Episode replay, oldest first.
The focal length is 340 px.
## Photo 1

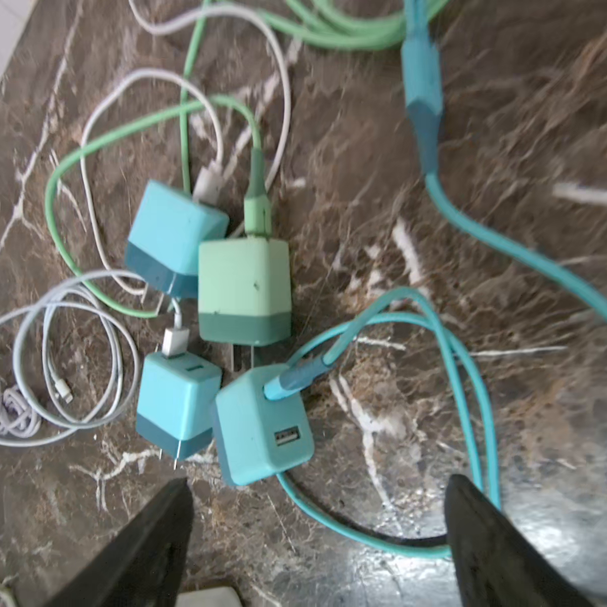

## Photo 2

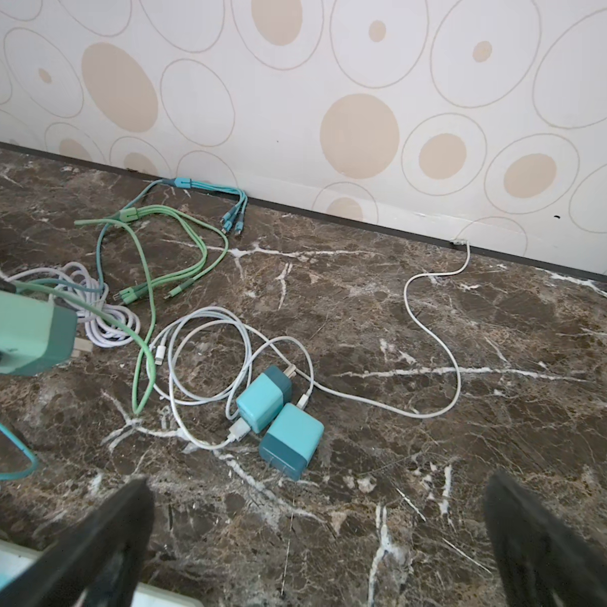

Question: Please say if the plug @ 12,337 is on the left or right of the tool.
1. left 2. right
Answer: 1

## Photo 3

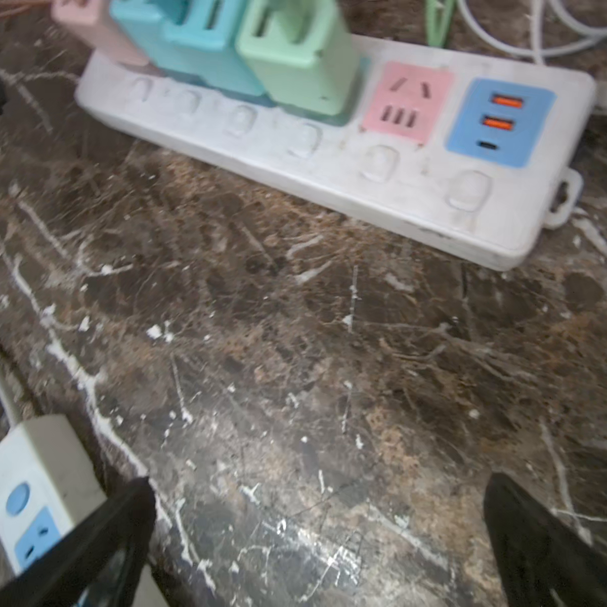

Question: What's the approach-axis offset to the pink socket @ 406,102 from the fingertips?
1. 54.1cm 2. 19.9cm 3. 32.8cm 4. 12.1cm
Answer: 4

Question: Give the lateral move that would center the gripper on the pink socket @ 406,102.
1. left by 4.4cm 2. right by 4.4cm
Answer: 2

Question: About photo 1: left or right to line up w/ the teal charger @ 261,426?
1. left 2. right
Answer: 1

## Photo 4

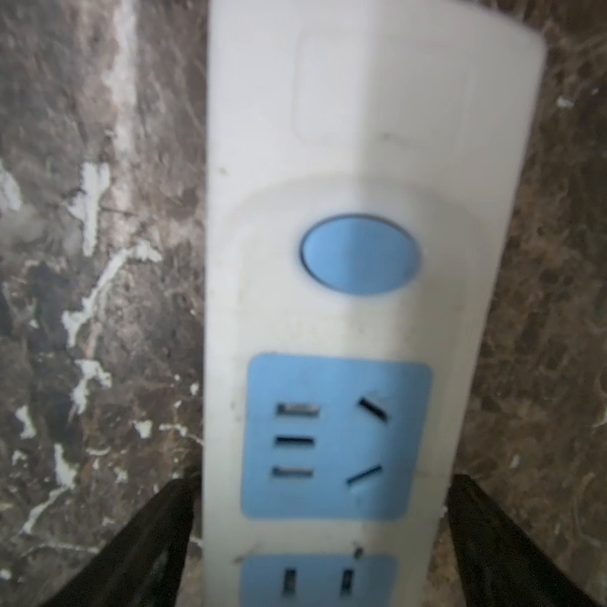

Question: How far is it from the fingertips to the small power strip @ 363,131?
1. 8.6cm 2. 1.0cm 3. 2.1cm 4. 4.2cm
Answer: 1

